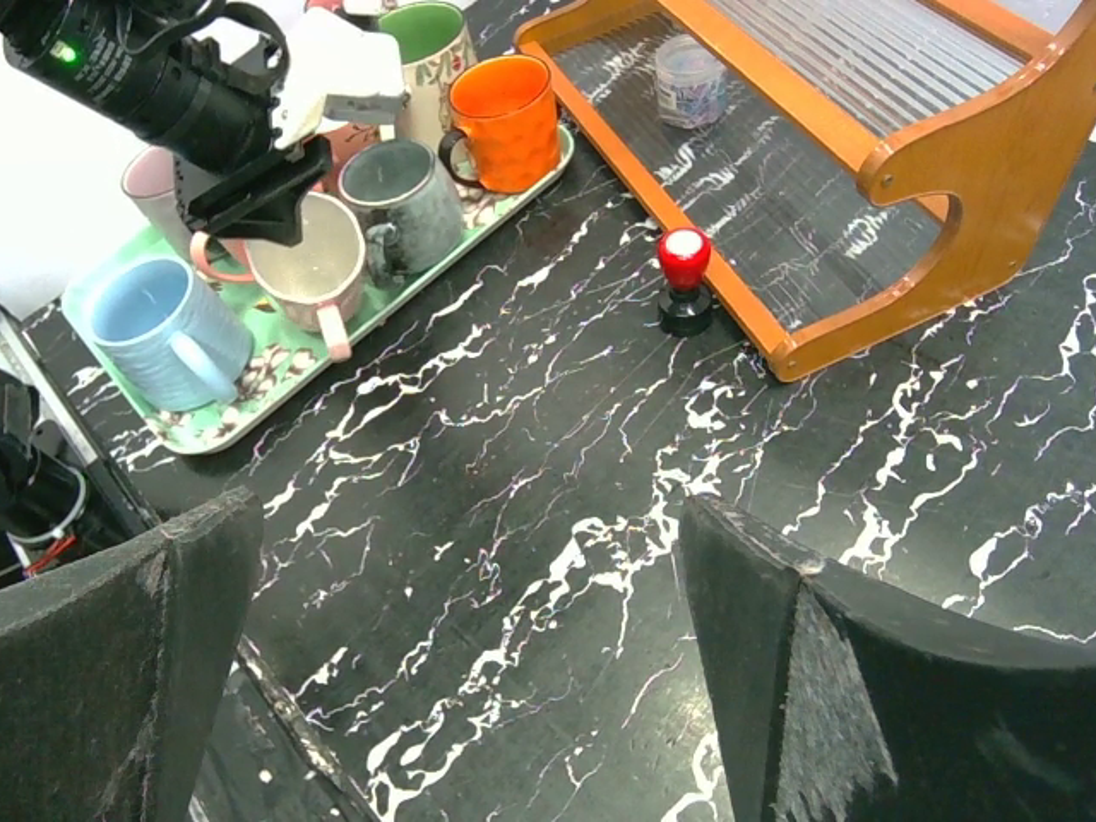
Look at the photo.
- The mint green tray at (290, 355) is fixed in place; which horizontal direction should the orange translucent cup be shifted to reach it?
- left
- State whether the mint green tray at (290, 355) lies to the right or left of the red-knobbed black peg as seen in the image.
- left
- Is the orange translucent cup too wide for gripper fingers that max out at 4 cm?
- yes
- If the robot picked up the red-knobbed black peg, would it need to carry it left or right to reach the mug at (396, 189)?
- left
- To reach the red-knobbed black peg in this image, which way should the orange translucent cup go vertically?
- down
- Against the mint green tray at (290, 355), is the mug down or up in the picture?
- up
